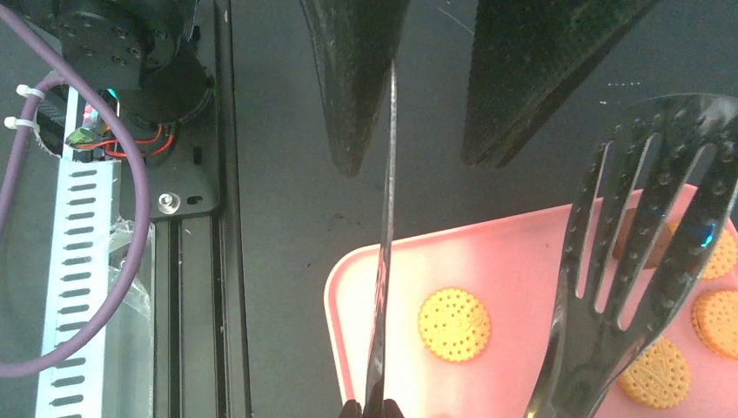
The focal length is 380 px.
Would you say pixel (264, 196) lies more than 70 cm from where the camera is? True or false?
false
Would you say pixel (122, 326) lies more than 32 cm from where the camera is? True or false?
false
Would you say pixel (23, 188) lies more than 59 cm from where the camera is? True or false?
false
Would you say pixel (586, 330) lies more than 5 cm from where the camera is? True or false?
true
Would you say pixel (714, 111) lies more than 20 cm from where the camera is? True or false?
false
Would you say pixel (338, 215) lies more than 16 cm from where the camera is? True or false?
true
